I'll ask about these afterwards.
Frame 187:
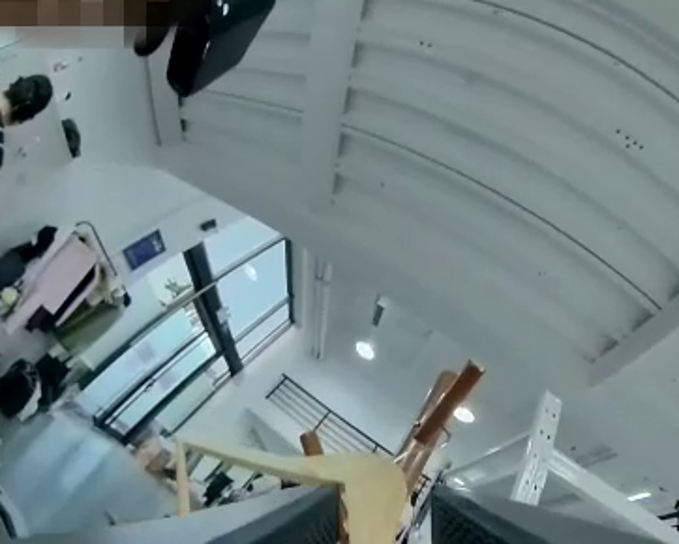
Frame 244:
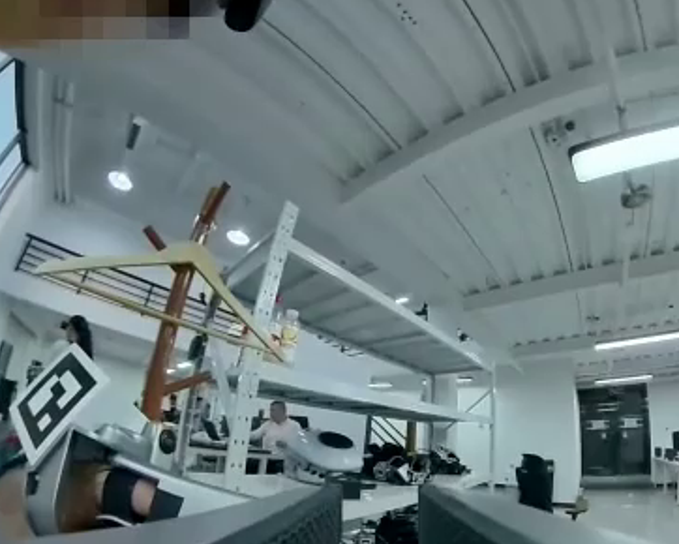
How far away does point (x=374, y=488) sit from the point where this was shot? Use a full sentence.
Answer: The depth of point (x=374, y=488) is 0.93 m.
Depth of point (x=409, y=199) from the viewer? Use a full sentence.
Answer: Point (x=409, y=199) is at a depth of 2.04 m.
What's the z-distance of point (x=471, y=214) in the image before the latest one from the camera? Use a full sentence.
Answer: From where the picture was taken, point (x=471, y=214) in the image before the latest one is about 1.29 m away.
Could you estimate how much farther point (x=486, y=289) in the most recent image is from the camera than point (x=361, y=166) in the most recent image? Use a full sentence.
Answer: Point (x=486, y=289) in the most recent image is farther from the camera than point (x=361, y=166) in the most recent image by 0.96 m.
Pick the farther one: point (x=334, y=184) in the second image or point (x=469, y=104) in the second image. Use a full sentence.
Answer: Of point (x=334, y=184) in the second image and point (x=469, y=104) in the second image, the one with the larger depth is point (x=334, y=184) in the second image.
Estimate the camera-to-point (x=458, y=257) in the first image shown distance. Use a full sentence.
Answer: Point (x=458, y=257) in the first image shown is at a depth of 1.43 m.
